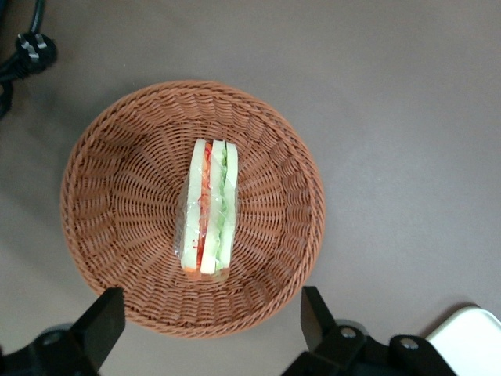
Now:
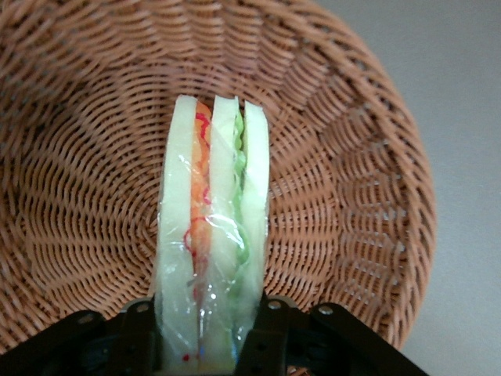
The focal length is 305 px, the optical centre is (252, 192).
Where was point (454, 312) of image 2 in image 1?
[360, 251]
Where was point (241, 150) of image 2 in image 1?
[225, 165]
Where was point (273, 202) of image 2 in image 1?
[246, 191]
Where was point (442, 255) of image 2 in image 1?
[349, 217]
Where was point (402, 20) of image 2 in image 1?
[312, 88]
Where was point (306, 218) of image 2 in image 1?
[265, 199]
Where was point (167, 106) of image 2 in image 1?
[188, 144]
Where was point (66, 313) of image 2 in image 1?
[137, 260]
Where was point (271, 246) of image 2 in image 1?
[248, 215]
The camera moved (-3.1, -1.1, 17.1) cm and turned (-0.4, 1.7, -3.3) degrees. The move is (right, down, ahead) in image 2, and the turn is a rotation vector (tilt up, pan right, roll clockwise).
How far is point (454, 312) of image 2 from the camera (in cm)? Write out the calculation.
Same point in image 1: (360, 251)
Lens distortion: small
Without the rotation = (360, 251) rotated by (0.4, -1.7, 3.3) degrees = (346, 254)
Disparity in x = 346 - 454 = -108 px
Pixels from centre = 346 - 252 = 94 px
Depth = (focal length * move right - pixels from centre * move ahead) / disparity = (305 * (-3.1) - 94 * 17.1) / (-108) = (-945.5 - 1607.4) / (-108) = -2552.9 / (-108) = 23.6 cm
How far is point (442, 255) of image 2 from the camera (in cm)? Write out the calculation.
Same point in image 1: (349, 217)
Lens distortion: small
Without the rotation = (349, 217) rotated by (0.4, -1.7, 3.3) degrees = (338, 220)
Disparity in x = 338 - 442 = -104 px
Pixels from centre = 338 - 252 = 86 px
Depth = (focal length * move right - pixels from centre * move ahead) / disparity = (305 * (-3.1) - 86 * 17.1) / (-104) = (-945.5 - 1470.6) / (-104) = -2416.1 / (-104) = 23.2 cm
